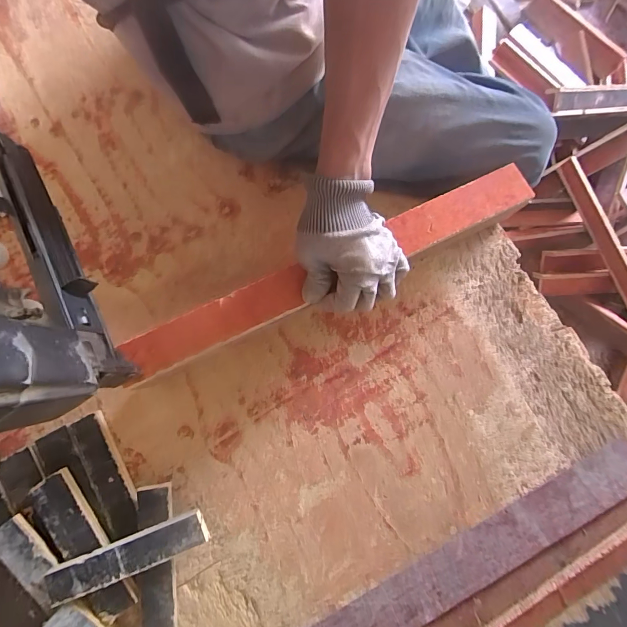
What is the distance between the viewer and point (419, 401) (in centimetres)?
44.5

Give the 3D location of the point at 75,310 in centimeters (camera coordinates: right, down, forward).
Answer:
(-22.5, -0.3, 34.4)

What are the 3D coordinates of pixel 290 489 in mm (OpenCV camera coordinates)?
(-26, 205, 424)

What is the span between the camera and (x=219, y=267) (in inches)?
18.63

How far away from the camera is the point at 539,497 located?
41.4 cm

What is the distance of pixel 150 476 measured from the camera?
0.42 m

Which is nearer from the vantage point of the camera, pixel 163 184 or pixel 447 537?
pixel 447 537

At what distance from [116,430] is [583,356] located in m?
0.58

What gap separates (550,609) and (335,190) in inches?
19.14

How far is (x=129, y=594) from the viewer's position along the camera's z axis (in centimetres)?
38.3

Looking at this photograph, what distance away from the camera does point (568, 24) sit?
114.6 cm

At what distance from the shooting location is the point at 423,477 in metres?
0.43

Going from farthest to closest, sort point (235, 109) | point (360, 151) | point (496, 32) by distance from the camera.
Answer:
point (496, 32) > point (235, 109) > point (360, 151)

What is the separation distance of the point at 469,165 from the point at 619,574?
0.49m

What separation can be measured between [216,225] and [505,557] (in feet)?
1.68

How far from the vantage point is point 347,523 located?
416 millimetres

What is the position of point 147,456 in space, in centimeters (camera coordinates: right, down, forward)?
(-19.5, 16.9, 42.8)

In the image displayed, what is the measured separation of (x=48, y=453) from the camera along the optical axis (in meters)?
0.42

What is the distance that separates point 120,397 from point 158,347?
3.97 inches

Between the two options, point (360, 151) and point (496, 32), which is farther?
point (496, 32)

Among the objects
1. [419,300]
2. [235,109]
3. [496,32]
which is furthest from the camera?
[496,32]

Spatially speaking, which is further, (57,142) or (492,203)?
(57,142)

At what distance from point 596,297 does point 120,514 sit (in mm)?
1292
